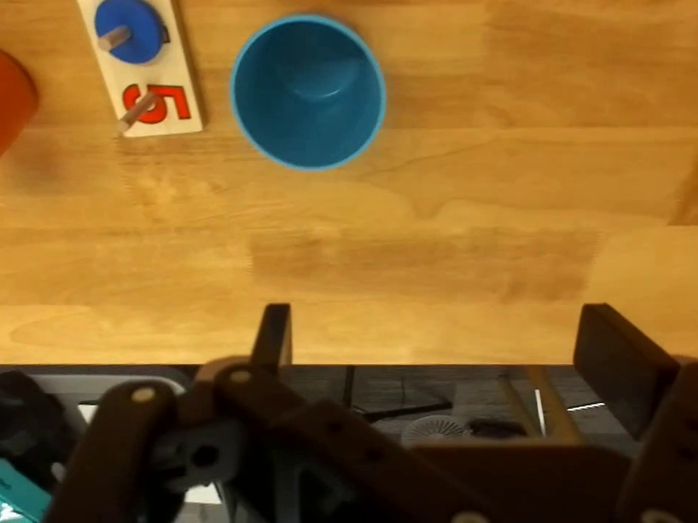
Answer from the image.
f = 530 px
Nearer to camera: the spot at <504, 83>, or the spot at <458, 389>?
the spot at <504, 83>

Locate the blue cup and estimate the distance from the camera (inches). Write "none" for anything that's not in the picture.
<308, 92>, 13.6 inches

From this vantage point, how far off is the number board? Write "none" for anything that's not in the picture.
13.0 inches

